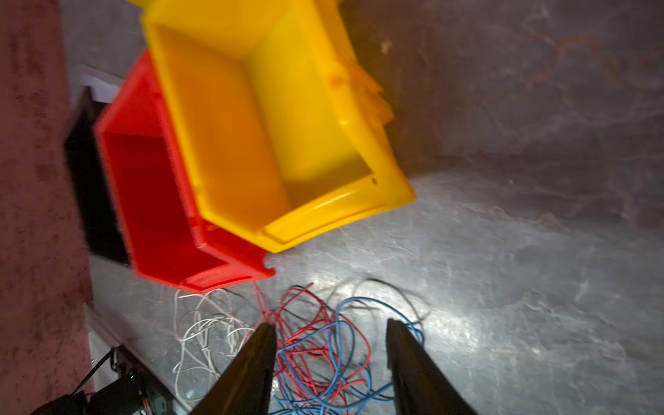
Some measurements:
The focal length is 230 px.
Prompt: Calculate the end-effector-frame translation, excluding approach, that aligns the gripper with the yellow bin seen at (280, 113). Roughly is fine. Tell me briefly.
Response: 4 centimetres left and 6 centimetres up in the gripper's frame.

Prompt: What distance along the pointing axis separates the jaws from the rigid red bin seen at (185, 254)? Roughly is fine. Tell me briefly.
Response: I'd say 14 centimetres.

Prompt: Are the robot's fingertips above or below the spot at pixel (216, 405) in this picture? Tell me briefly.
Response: In the picture, the robot's fingertips are above the spot at pixel (216, 405).

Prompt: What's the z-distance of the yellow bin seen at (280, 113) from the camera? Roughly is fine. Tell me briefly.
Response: Around 21 centimetres.

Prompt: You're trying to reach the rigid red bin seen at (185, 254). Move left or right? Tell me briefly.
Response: Looks like left.

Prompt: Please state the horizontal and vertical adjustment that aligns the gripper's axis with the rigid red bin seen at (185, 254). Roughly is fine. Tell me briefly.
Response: It's 15 centimetres left and 7 centimetres down.

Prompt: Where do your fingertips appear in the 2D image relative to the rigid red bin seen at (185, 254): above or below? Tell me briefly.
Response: In the 2D image, the fingertips are below the rigid red bin seen at (185, 254).

